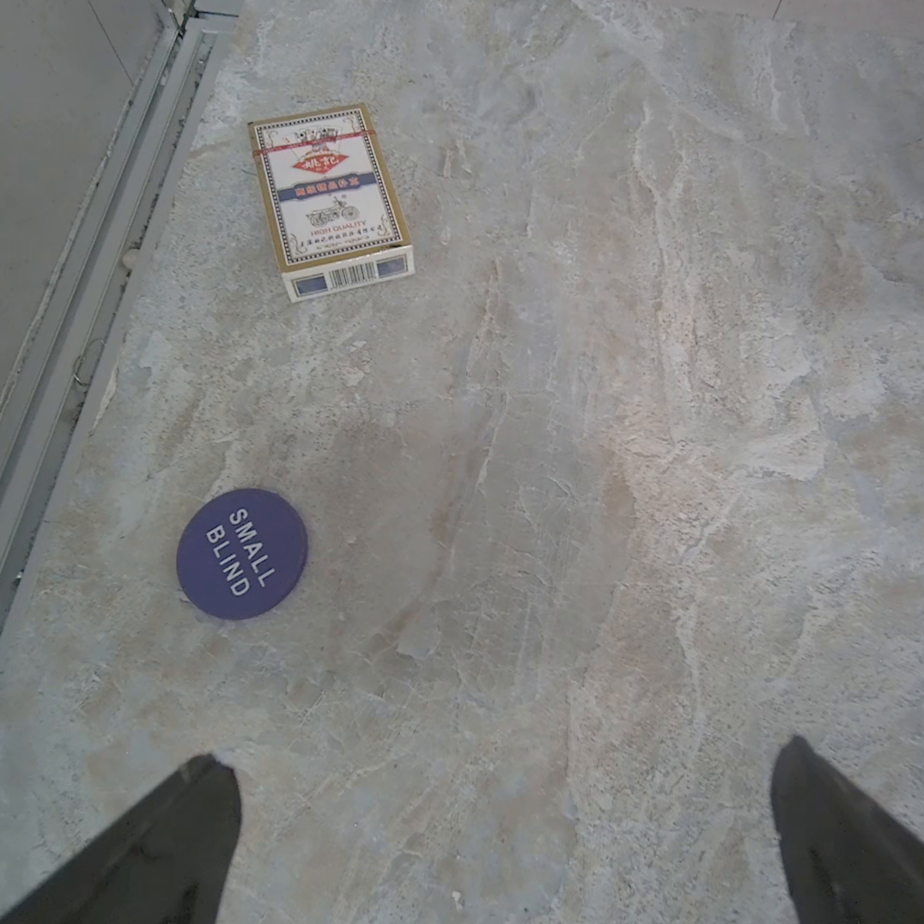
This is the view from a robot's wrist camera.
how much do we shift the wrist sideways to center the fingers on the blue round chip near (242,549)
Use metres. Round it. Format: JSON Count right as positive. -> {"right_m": -0.10}
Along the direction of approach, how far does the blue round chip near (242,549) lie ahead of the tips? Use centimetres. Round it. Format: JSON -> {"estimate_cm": 12}
